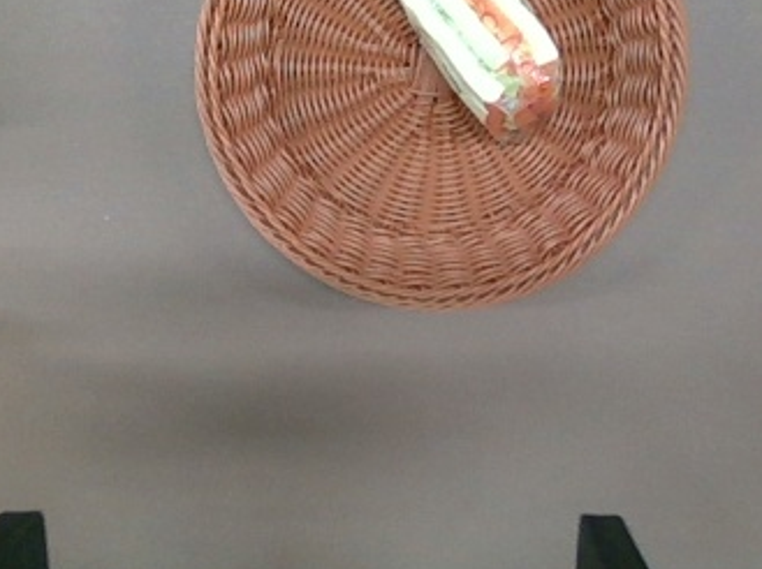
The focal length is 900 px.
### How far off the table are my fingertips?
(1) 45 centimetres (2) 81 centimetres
(1)

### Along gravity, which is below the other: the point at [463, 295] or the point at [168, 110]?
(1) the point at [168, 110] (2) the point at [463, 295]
(1)

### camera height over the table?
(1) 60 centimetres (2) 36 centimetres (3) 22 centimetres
(1)

